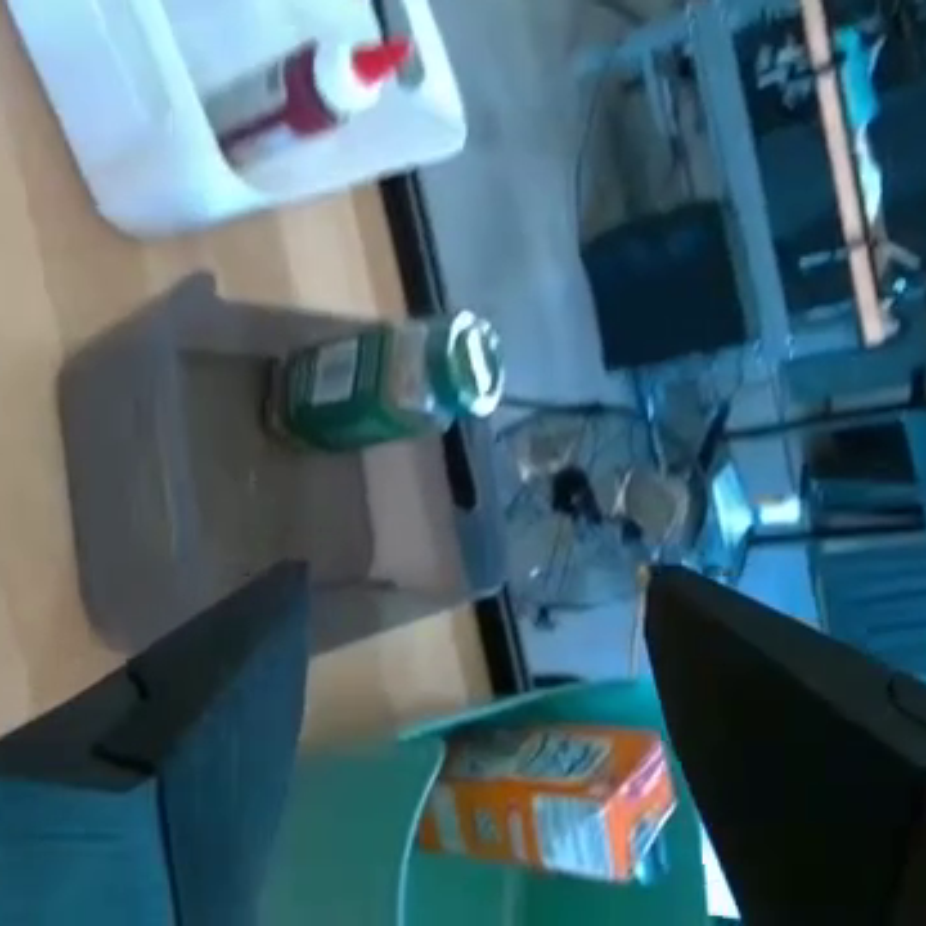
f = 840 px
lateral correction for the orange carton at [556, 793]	right
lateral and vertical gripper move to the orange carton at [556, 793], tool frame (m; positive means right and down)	0.059, 0.233
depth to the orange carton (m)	0.396
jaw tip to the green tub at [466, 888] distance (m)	0.438
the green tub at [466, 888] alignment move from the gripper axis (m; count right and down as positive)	0.022, 0.346
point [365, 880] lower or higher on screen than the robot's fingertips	lower
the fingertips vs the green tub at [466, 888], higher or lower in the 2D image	higher
